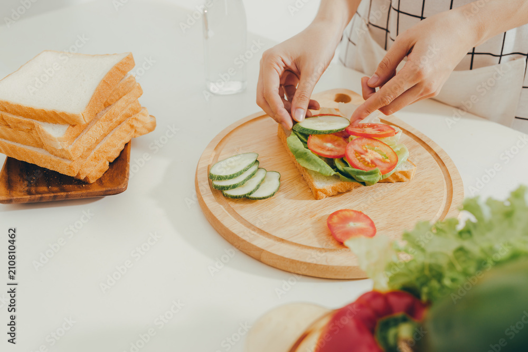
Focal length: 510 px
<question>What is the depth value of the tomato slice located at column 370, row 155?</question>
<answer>Depth: 512 mm.</answer>
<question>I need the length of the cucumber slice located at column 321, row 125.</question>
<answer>That's around 60 mm.</answer>
